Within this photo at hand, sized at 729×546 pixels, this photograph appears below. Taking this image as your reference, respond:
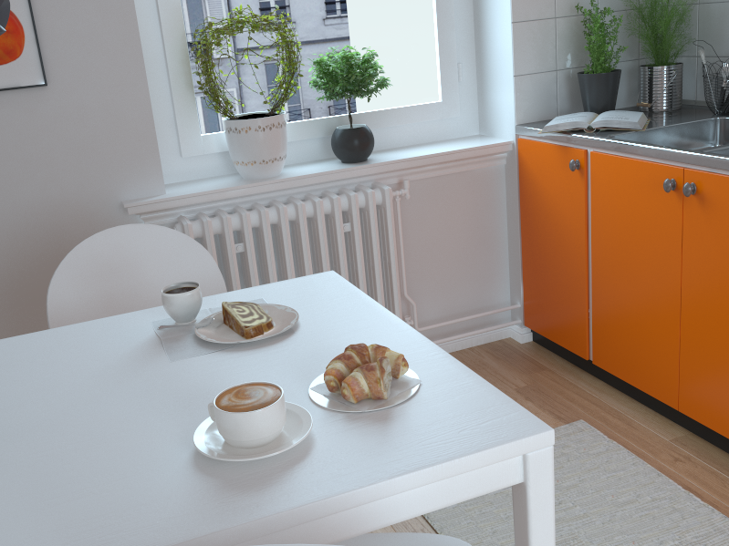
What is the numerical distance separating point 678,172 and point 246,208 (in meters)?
1.37

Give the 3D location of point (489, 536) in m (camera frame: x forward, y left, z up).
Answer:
(2.07, -0.32, -0.67)

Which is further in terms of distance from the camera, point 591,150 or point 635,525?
point 591,150

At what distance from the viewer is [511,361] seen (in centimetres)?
307

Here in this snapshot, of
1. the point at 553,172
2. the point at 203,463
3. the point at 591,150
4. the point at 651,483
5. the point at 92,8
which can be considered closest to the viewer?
the point at 203,463

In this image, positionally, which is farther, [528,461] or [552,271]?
[552,271]

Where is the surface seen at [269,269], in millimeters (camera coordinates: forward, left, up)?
(2706, 318, 12)

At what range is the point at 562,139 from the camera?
2727mm

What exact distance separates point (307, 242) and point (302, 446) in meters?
1.70

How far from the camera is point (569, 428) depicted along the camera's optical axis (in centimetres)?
255

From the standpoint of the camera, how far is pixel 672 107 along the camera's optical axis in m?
2.94

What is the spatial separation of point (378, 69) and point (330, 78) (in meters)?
0.29

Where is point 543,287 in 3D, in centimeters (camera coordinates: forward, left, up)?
(302, -67, -5)

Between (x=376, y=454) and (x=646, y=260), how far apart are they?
1.68 meters

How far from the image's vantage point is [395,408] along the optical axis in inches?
44.7

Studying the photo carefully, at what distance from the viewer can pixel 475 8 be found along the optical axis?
10.1 ft

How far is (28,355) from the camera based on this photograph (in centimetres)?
146

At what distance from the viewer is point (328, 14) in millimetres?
2870

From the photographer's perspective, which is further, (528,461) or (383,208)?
(383,208)

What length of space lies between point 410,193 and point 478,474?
2030 millimetres

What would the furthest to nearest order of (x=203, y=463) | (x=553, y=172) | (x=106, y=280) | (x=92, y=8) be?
(x=553, y=172) → (x=92, y=8) → (x=106, y=280) → (x=203, y=463)

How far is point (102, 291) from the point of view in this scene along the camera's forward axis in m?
1.92

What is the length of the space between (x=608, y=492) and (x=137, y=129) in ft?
5.82
